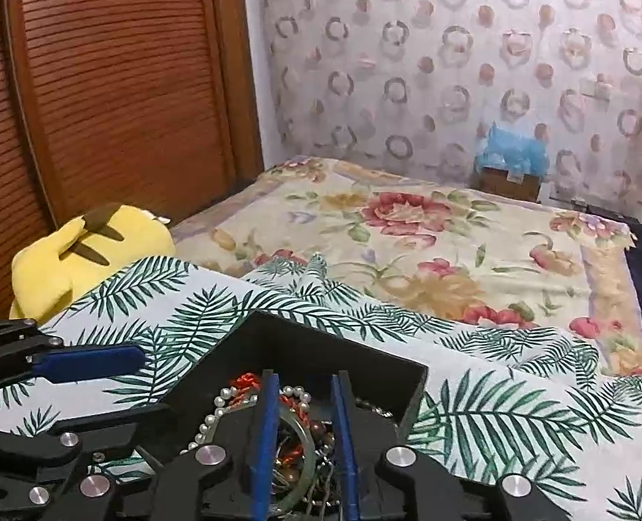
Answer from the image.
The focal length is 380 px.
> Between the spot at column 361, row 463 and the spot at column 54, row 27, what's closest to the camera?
I'd say the spot at column 361, row 463.
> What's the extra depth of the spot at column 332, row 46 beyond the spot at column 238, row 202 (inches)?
The gap is 28.6 inches.
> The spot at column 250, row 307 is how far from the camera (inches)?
13.9 inches from the camera.
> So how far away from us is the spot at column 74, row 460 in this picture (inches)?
I'd estimate 3.8 inches.
